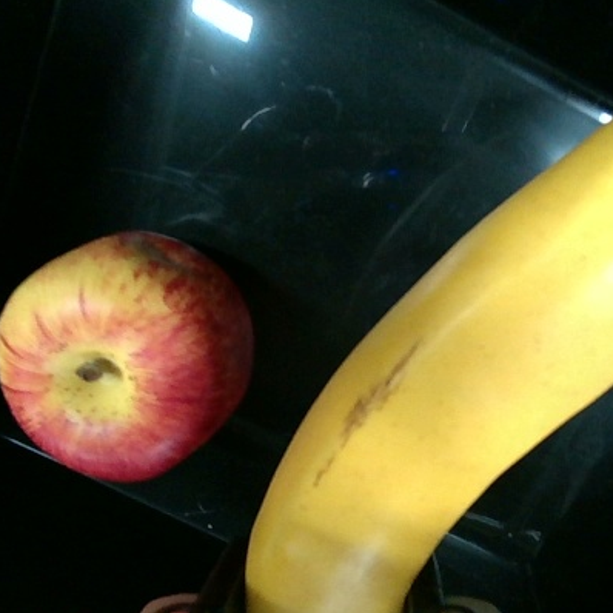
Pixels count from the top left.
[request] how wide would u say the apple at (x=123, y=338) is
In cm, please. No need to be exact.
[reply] Something like 7 cm.
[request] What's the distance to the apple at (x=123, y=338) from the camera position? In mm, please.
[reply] Looks like 159 mm.
